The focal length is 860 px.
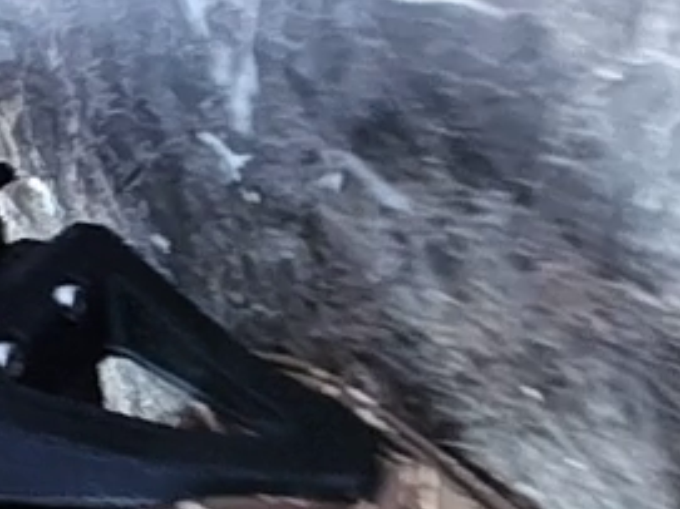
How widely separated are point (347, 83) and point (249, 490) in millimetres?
66

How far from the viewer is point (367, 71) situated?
132 mm

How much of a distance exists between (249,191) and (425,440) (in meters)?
0.06

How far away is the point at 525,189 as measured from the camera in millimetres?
111

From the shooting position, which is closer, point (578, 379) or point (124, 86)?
point (578, 379)

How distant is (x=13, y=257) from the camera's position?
16.0 centimetres

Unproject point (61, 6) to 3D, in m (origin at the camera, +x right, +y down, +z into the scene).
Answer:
(-0.083, -0.074, 0.239)

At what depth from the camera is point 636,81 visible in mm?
93

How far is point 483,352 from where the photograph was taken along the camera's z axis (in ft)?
0.41

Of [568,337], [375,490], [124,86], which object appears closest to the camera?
[568,337]

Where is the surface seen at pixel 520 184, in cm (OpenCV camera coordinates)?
(2.4, -0.9, 11.1)

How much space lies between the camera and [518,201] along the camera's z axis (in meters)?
0.11

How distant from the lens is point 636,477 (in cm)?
10.4

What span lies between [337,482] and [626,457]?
4.4cm

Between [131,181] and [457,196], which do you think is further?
[131,181]

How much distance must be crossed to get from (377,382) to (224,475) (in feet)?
0.11

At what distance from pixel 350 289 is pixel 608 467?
58mm

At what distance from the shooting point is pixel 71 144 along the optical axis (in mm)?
253

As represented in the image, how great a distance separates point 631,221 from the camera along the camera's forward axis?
98mm

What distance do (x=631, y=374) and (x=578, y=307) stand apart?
0.01 m

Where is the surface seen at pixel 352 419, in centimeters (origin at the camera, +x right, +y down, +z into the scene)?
(0.2, 2.7, 13.6)

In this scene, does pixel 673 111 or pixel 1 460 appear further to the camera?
pixel 1 460

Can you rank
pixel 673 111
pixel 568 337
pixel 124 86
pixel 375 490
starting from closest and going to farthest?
pixel 673 111
pixel 568 337
pixel 375 490
pixel 124 86
